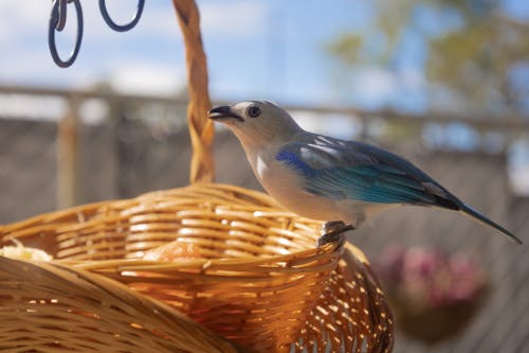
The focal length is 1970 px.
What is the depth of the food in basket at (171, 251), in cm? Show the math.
Opposite edges: (141, 257), (201, 254)
Actual span ≈ 2.5 cm
Span in pixels = sqrt((201 - 141)^2 + (257 - 254)^2) = 60 px
Depth = focal length * actual span / span in pixels = 1970 * 2.5 / 60 = 82.1 cm
